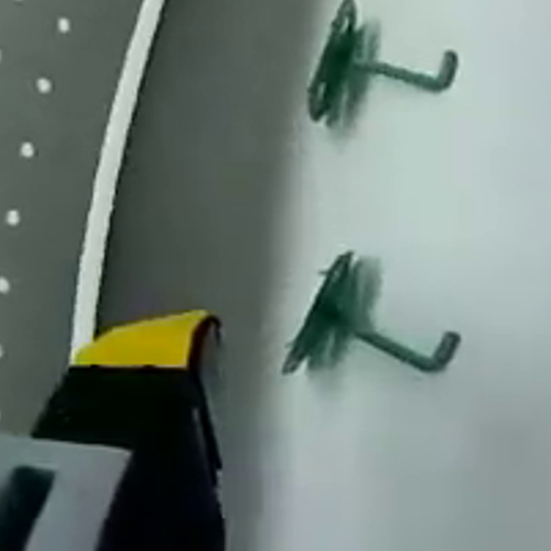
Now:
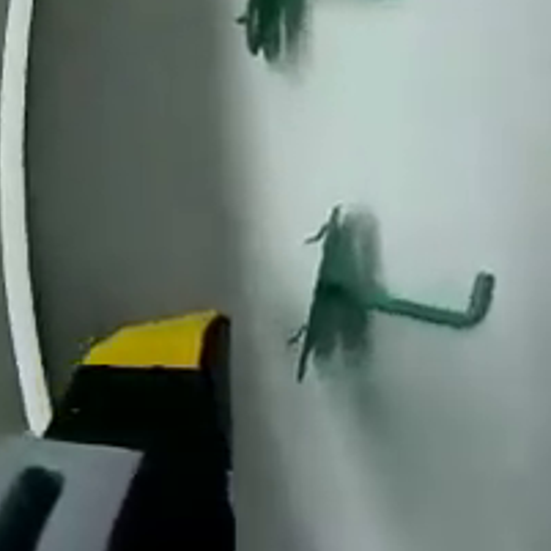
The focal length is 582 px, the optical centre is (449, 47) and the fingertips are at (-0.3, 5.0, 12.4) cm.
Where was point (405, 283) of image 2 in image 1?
[391, 323]
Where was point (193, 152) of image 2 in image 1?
[254, 187]
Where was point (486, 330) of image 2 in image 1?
[450, 375]
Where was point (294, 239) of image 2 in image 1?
[316, 271]
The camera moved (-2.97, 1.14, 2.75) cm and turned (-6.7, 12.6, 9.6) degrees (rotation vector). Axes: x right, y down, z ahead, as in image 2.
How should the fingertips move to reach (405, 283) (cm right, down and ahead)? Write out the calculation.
Match in image 1: (391, 323)
Lens distortion: significant, but it mostly cancels in the depth
Without the rotation = (391, 323) rotated by (6.7, -12.6, -9.6) degrees = (305, 269)
Parallax in x = 305 − 405 = -100 px
Pixels from centre = 305 − 449 = -144 px
Depth = (focal length × move right − pixels from centre × move ahead) / parallax = (582 × (-2.97) − (-144) × 2.75) / (-100) = (-1728.54 − (-396)) / (-100) = -1332.54 / (-100) = 13.3 cm
Right of the camera ≈ -1.1 cm
Down from the camera ≈ 5.8 cm
Offset = (right, down, depth) − fingertips = (-1.1, 5.8, 13.3) − (-0.3, 5.0, 12.4) = (-0.8, 0.8, 0.9) cm
Between the fingers? maybe
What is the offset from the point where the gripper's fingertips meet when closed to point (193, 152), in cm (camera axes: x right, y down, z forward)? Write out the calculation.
Match in image 1: (254, 187)
Lens distortion: too large to triangulate
Depth by eye ≈ 15.4 cm
Right of the camera ≈ -7.4 cm
Down from the camera ≈ 3.0 cm
Offset = (right, down, depth) − fingertips = (-7.4, 3.0, 15.4) − (-0.3, 5.0, 12.4) = (-7.1, -2.0, 3.0) cm
Between the fingers? no
